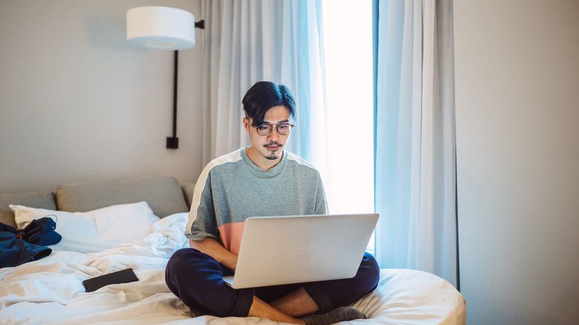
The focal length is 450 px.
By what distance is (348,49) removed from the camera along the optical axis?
2.50m

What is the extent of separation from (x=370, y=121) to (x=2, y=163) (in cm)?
196

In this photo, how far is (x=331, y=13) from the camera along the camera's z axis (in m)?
2.57

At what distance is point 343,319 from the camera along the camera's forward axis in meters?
1.36

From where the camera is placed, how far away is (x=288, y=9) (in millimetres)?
2667

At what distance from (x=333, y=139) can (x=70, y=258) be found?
143 cm

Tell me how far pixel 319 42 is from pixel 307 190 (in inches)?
46.8

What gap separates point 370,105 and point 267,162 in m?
1.00

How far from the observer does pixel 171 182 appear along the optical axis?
111 inches

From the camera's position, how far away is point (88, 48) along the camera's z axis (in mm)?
2701

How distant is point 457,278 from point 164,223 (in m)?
1.42

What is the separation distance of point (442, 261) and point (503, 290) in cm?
30

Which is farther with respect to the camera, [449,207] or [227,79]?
[227,79]

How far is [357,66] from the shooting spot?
2469 millimetres

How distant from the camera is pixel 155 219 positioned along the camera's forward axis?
2.46m

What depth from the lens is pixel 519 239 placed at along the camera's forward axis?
1.68m

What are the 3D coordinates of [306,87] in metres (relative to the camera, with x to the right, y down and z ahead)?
(0.10, -0.44, 2.63)

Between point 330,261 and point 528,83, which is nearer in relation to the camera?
point 330,261

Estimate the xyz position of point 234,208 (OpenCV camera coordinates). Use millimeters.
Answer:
(-190, 157, 1567)

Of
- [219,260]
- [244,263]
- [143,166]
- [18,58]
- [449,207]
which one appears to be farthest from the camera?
[143,166]

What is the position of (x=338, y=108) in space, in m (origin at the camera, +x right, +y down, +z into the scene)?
(0.28, -0.30, 2.54)

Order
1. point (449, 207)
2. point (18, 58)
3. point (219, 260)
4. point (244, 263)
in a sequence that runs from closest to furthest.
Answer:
point (244, 263) → point (219, 260) → point (449, 207) → point (18, 58)

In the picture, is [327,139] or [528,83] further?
[327,139]
